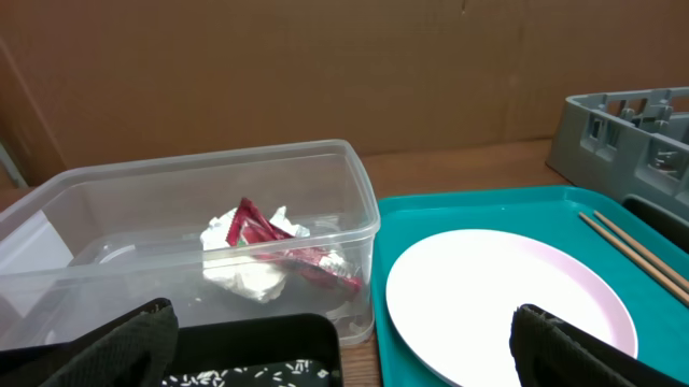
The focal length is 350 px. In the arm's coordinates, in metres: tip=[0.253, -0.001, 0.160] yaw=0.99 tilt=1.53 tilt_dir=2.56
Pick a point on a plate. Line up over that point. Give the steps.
Plate: at (469, 273)
Where the gripper would land: below the picture
Offset right in the picture ~ 0.113 m
Offset up in the picture ~ 0.190 m
Picture right, in the arm's axes = (cos(yaw), sin(yaw)) = (cos(0.99), sin(0.99)) = (0.549, 0.836)
Picture up, in the arm's axes = (-sin(yaw), cos(yaw)) = (-0.836, 0.549)
Move = offset right * picture right + offset up * picture up = 0.113 * (0.549, 0.836) + 0.190 * (-0.836, 0.549) = (-0.097, 0.199) m
Target = tip + move = (0.253, -0.001) + (-0.097, 0.199) = (0.156, 0.198) m
Distance to move = sqrt((-0.097)**2 + 0.199**2) = 0.221 m
Already lined up (within 0.02 m)? 0.221 >= 0.02, so no
